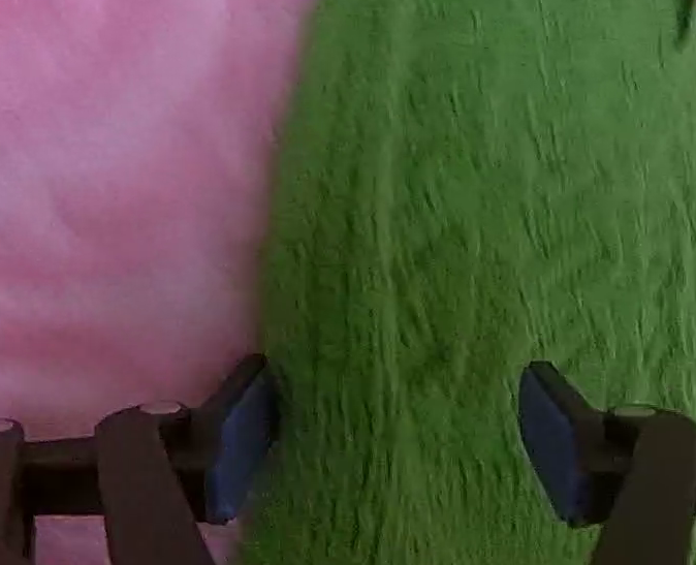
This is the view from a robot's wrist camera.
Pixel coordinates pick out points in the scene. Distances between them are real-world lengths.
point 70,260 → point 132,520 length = 7.0 cm
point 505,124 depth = 24.3 cm
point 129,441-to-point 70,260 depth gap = 4.0 cm
